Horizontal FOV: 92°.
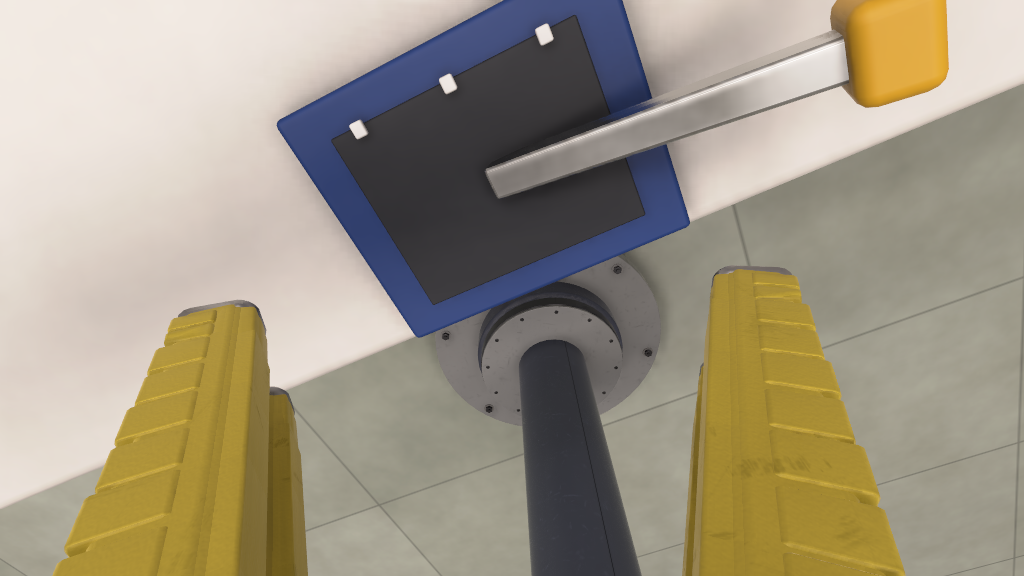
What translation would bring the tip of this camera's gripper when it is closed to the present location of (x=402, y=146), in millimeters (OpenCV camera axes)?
(-44, -82, 81)

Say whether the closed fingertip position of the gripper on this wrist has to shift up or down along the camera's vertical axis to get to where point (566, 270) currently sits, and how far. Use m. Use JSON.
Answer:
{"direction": "up", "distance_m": 0.026}

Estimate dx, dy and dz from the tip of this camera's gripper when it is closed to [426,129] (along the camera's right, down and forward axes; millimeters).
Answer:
(-32, -89, 77)

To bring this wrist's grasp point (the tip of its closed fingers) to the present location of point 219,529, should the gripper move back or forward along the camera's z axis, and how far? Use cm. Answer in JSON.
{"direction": "back", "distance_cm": 7.4}

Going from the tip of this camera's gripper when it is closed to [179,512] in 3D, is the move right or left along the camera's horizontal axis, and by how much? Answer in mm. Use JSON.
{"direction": "left", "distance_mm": 43}

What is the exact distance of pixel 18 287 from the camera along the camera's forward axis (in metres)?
0.276

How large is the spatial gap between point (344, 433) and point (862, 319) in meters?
1.379

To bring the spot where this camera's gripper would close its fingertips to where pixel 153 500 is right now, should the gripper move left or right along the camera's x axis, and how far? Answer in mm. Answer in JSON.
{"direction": "left", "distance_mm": 48}

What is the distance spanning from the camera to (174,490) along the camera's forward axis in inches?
3.01

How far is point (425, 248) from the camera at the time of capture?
25.0 centimetres

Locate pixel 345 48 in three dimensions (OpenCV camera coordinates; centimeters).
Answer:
(-7.6, -10.9, 22.5)

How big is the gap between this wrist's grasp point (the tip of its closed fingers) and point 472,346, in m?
1.051

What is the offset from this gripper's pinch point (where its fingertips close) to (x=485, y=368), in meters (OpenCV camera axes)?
(-0.053, 0.162, 0.955)

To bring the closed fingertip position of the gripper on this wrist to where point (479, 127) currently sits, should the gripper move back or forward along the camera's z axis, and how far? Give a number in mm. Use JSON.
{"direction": "forward", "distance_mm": 78}

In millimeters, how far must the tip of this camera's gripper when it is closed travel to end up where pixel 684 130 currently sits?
115

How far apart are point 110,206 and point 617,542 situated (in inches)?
25.82

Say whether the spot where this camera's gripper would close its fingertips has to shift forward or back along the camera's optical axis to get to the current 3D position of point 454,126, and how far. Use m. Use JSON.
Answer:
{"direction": "forward", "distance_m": 0.077}

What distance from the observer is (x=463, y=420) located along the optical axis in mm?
1353

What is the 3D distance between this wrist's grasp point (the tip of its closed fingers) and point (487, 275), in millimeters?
115
